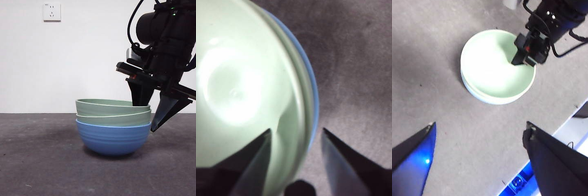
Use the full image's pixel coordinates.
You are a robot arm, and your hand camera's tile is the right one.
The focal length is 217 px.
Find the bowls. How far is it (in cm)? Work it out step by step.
Position in the image: (489, 68)
Opposite edges: (473, 35), (515, 100)
Size in pixels = sqrt((515 - 473)^2 + (100 - 35)^2) = 77 px
True size: about 14.7 cm
Depth = focal length * true size / size in pixels = 217 * 14.7 / 77 = 41.4 cm
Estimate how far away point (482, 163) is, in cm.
41.4
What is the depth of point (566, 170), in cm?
8.3
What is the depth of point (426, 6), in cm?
50.8
